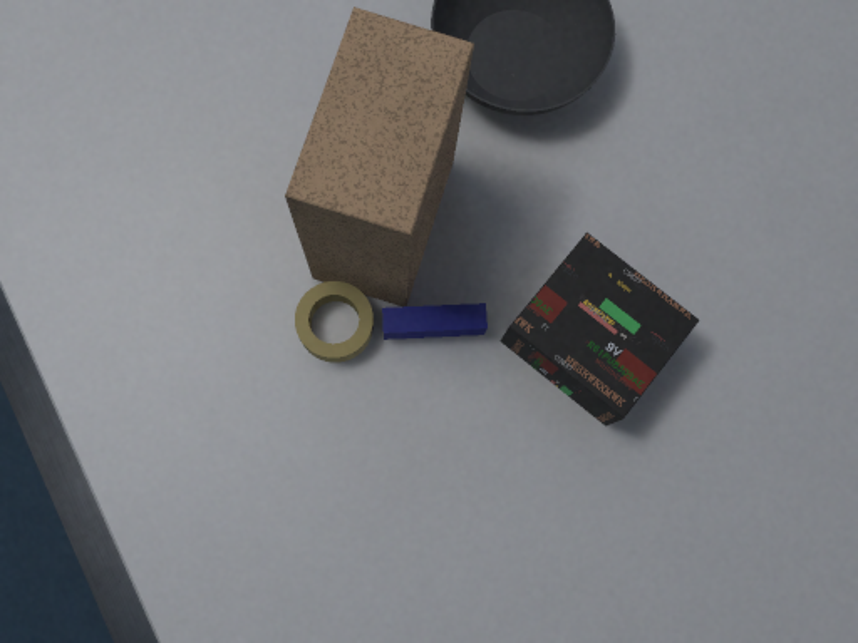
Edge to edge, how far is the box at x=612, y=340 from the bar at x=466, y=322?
1.1 cm

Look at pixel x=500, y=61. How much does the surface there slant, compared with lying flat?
0°

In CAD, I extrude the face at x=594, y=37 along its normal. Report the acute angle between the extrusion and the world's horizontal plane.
33°

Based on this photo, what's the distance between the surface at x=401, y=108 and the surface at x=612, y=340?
19.8 cm

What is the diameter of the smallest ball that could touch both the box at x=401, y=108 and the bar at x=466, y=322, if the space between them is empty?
0.4 cm

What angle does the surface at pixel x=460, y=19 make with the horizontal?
48°

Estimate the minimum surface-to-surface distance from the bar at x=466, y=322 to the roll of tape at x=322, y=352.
0.6 cm

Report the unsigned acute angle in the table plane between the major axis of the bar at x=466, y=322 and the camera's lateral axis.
3°

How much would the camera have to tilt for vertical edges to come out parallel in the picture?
78°

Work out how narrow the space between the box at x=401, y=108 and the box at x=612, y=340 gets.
6.6 cm

